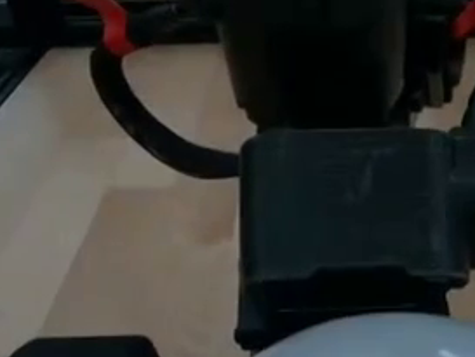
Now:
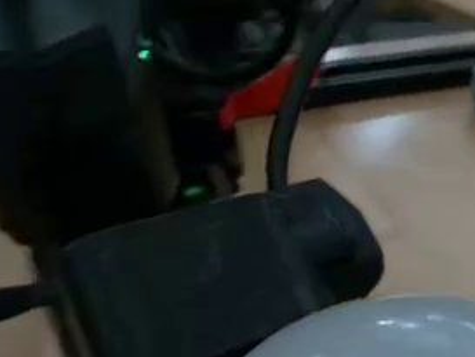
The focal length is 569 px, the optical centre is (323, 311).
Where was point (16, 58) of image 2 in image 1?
moved
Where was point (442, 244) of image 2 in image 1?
out of view
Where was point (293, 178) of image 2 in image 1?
out of view
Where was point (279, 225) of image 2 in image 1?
moved
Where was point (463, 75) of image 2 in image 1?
out of view
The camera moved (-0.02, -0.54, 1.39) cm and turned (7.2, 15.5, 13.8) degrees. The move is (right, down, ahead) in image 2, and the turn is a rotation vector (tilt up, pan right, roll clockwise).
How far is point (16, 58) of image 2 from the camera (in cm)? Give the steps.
Match in image 1: it moved, so can't triangulate
Estimated depth ≈ 11.6 cm
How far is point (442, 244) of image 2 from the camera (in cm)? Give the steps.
Match in image 1: out of view, so can't triangulate
Estimated depth ≈ 35.8 cm
